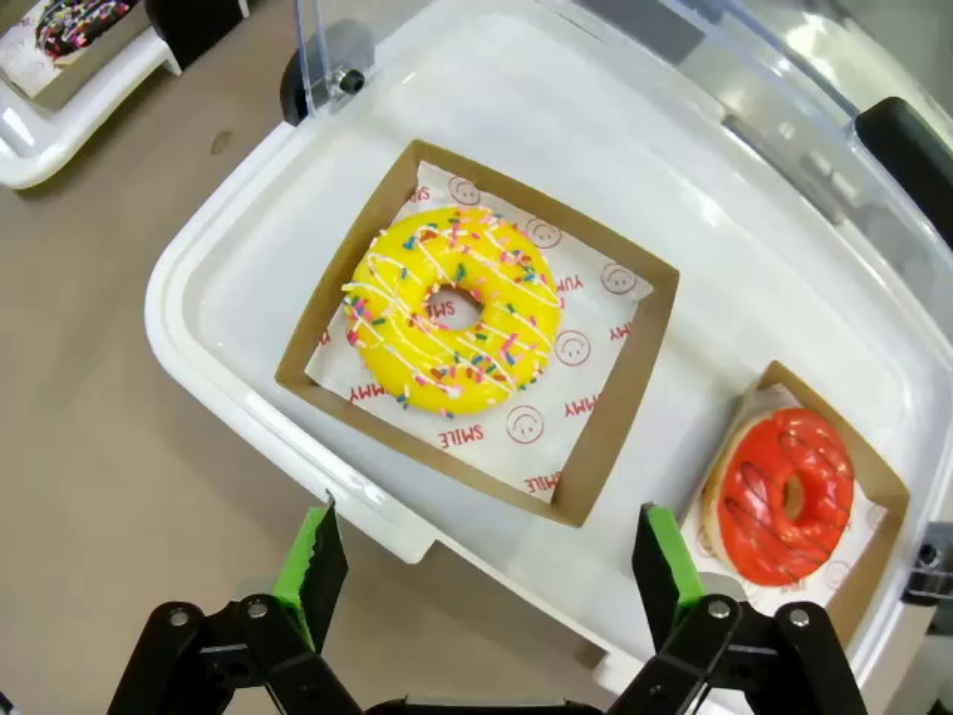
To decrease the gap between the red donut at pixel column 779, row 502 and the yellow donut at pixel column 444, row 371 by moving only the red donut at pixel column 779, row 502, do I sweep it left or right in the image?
Left.
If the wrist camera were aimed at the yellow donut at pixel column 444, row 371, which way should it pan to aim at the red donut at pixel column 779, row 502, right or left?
Right.
